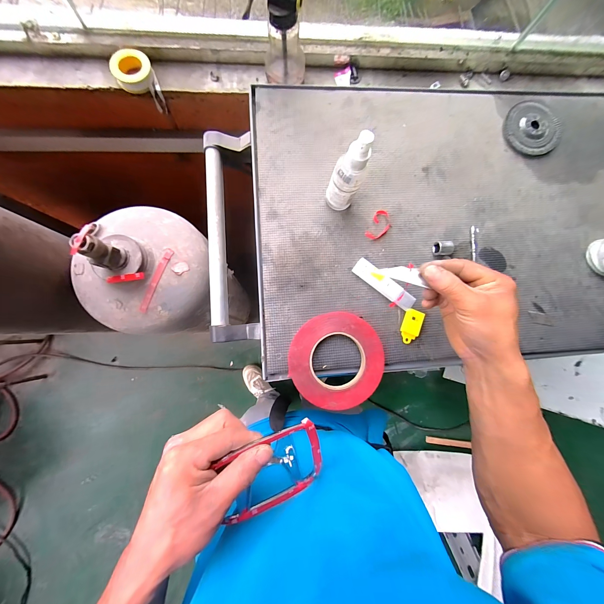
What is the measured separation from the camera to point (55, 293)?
464mm

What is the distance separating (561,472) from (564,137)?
1.685 feet

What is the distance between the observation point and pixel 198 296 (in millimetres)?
484

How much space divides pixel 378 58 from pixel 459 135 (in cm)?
20.7

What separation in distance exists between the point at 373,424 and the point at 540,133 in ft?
1.916

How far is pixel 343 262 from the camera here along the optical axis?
39.0 cm

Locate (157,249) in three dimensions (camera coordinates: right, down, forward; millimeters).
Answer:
(-255, -92, 448)

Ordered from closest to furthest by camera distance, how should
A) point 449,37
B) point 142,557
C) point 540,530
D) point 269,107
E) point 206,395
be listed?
point 142,557 → point 540,530 → point 269,107 → point 449,37 → point 206,395

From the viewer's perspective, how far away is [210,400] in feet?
4.301

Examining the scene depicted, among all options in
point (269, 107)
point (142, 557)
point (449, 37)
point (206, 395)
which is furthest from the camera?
point (206, 395)

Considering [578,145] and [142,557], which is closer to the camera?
[142,557]

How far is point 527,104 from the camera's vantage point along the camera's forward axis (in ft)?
1.398

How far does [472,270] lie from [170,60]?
57.9 cm

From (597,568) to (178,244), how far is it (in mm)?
638

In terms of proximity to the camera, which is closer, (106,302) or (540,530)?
(540,530)

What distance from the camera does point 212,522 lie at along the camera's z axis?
204 millimetres

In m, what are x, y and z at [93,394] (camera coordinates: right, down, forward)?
(-1.025, 0.454, 1.253)

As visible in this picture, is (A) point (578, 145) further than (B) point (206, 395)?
No

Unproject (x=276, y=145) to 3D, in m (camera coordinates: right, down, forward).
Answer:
(-0.039, -0.244, 0.398)

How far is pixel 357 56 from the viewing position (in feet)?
1.493

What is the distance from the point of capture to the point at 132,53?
1.327ft

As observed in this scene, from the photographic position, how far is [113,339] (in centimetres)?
125.9

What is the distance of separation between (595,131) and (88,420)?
1954 millimetres
